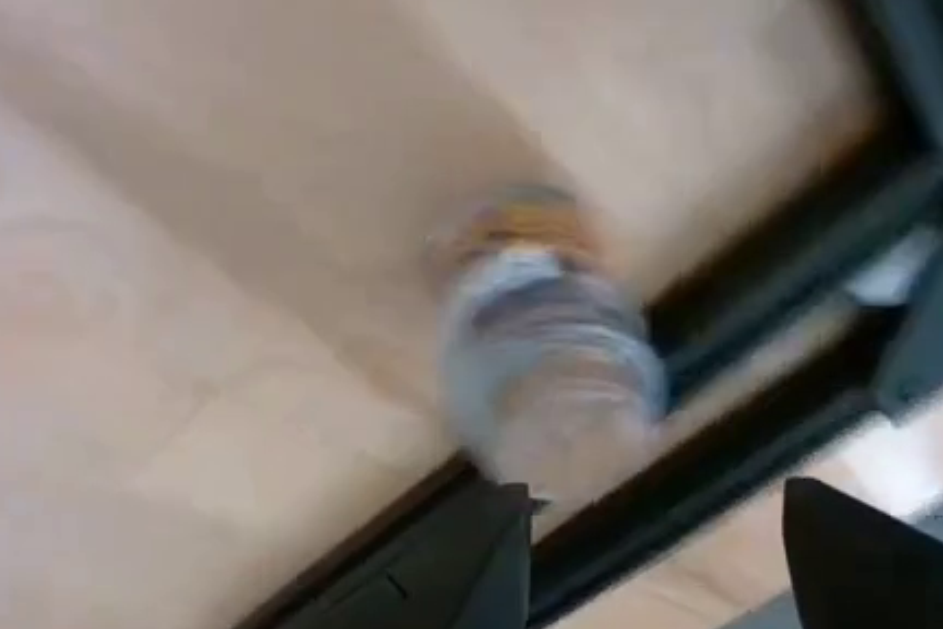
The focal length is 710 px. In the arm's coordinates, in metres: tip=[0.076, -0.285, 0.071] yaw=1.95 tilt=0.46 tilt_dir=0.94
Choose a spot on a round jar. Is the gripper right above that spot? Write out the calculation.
Round jar: at (542, 350)
Spot straight below the gripper: (577, 337)
Gap right in the image ~ -0.008 m
Gap up in the image ~ 0.000 m
Image right, in the arm's axes = (cos(yaw), sin(yaw)) = (cos(1.95), sin(1.95)) = (-0.370, 0.929)
Image up, in the arm's axes = (-sin(yaw), cos(yaw)) = (-0.929, -0.370)
Move = gap right * image right + gap up * image up = -0.008 * (-0.370, 0.929) + 0.000 * (-0.929, -0.370) = (0.003, -0.007) m
Target = tip + move = (0.076, -0.285) + (0.003, -0.007) = (0.079, -0.292) m
Length of the move = sqrt(0.003**2 + (-0.007)**2) = 0.008 m
Lined up (within 0.02 m)? 0.008 < 0.02, so yes
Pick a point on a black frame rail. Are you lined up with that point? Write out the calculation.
Black frame rail: at (754, 464)
Spot straight below the gripper: (577, 337)
Gap right in the image ~ 0.062 m
Gap up in the image ~ -0.077 m
Image right, in the arm's axes = (cos(yaw), sin(yaw)) = (cos(1.95), sin(1.95)) = (-0.370, 0.929)
Image up, in the arm's axes = (-sin(yaw), cos(yaw)) = (-0.929, -0.370)
Move = gap right * image right + gap up * image up = 0.062 * (-0.370, 0.929) + (-0.077) * (-0.929, -0.370) = (0.049, 0.086) m
Target = tip + move = (0.076, -0.285) + (0.049, 0.086) = (0.125, -0.199) m
Length of the move = sqrt(0.049**2 + 0.086**2) = 0.099 m
Lined up (within 0.02 m)? 0.099 >= 0.02, so no
